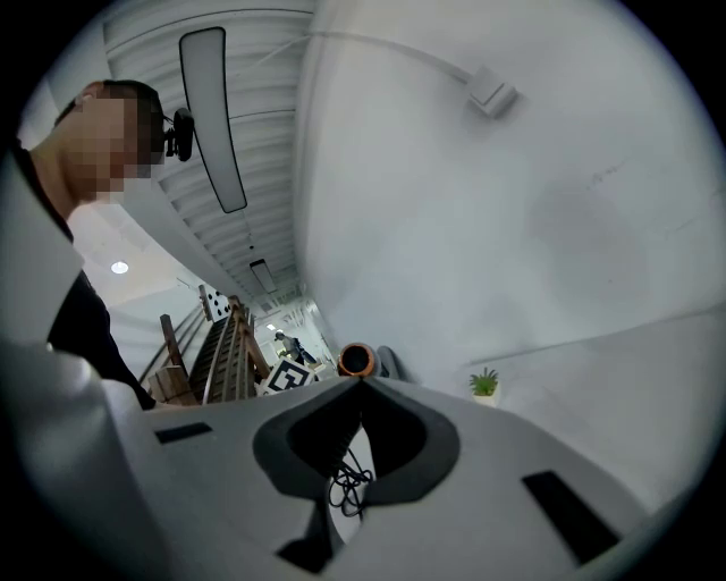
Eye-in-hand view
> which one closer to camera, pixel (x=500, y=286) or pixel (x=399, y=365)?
pixel (x=500, y=286)
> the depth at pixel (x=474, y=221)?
38.4 cm
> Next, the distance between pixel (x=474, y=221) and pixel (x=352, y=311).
120.9 cm
